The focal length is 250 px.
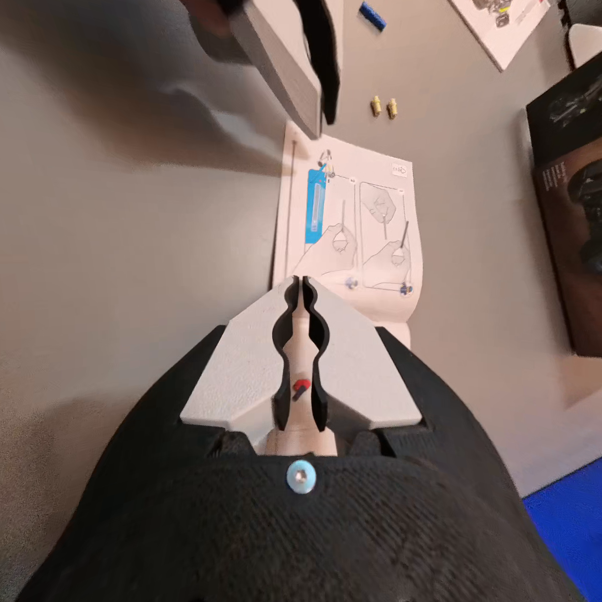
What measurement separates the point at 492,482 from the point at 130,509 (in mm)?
71

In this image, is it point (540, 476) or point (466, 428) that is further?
point (540, 476)

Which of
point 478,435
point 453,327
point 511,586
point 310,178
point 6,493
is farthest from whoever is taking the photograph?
point 453,327

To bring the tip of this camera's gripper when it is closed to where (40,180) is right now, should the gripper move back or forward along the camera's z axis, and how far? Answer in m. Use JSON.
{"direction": "back", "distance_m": 0.027}

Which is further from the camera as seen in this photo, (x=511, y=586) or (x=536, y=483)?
(x=536, y=483)

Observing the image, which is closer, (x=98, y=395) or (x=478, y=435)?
(x=478, y=435)

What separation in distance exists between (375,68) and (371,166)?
0.272 ft

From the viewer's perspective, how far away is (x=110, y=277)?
5.22 inches

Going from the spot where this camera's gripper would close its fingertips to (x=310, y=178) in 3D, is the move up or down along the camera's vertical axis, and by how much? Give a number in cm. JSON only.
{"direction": "up", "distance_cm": 7.0}

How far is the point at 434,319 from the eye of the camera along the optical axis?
0.200m

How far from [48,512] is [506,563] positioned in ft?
0.582

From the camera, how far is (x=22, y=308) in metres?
0.120

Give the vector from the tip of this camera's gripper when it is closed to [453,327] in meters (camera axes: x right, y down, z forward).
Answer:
(0.124, 0.036, 0.053)

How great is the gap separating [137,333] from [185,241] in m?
0.057

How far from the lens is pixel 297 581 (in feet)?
0.125

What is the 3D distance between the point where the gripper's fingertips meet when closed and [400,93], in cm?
18.5

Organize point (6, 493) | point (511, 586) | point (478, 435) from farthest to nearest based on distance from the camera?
1. point (6, 493)
2. point (478, 435)
3. point (511, 586)

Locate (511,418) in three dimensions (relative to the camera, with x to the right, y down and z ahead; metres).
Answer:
(0.181, 0.101, 0.217)

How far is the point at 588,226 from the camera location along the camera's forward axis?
224 mm

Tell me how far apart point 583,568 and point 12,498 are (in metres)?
0.306

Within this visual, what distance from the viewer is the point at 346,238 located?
0.592ft

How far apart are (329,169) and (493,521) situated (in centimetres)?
19.1

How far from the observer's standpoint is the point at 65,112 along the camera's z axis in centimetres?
13.2

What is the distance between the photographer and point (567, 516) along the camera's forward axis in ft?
0.618

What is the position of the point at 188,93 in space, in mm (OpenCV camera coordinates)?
(-68, -125, 153)

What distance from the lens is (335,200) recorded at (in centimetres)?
18.0

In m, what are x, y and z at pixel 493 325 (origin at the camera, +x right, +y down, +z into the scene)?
(0.168, 0.021, 0.220)
